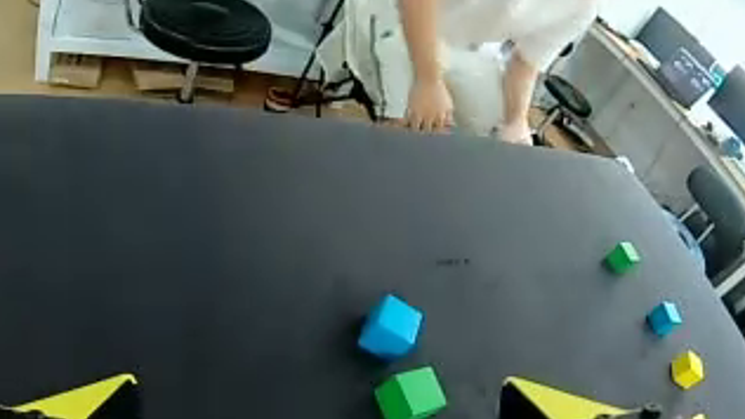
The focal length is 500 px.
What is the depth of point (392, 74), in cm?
132.1
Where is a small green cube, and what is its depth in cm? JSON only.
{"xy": [621, 257], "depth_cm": 54.8}
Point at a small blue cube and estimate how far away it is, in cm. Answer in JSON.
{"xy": [392, 333], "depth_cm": 32.2}
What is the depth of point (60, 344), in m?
0.252
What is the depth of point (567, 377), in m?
0.397
